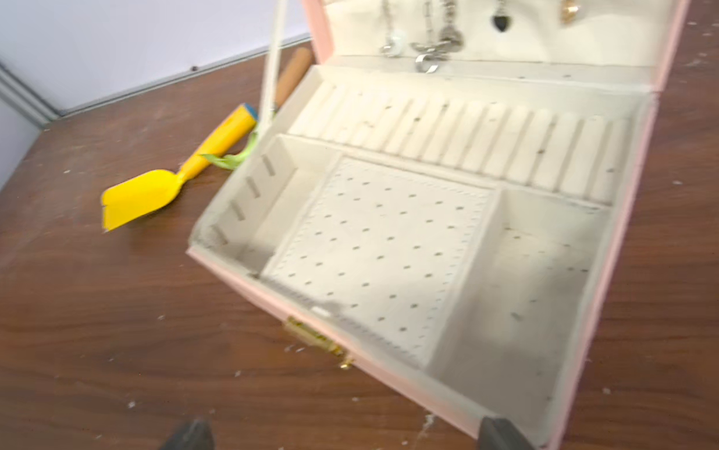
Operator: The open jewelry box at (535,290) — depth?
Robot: That's 238 millimetres.
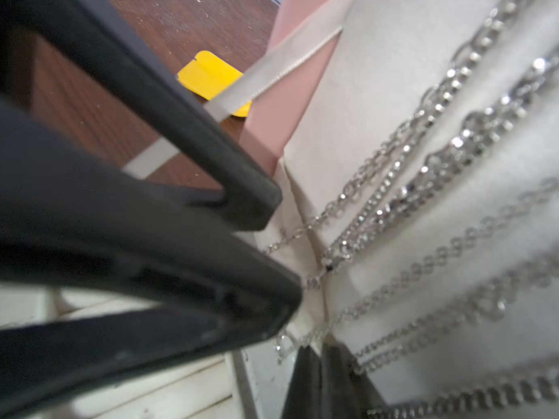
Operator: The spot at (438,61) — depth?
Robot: That's 62 millimetres.
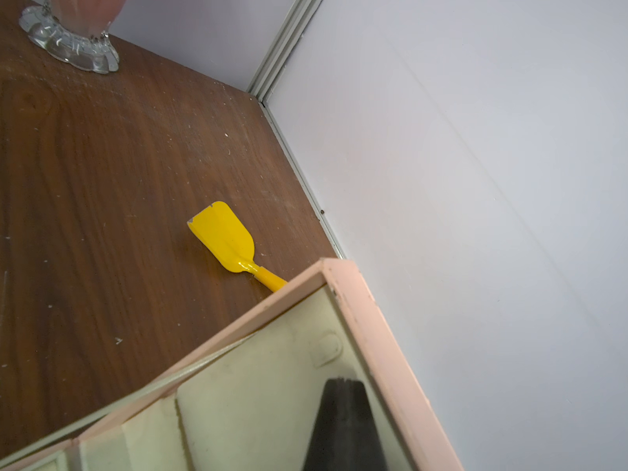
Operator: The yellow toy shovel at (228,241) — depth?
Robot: That's 370 millimetres.
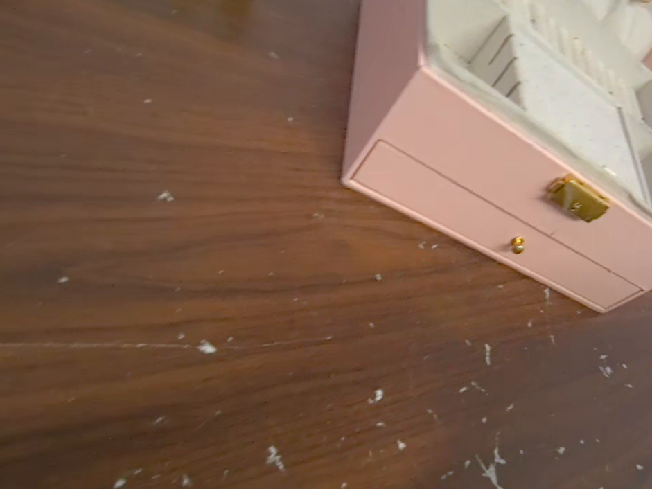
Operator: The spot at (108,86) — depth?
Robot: That's 237 millimetres.
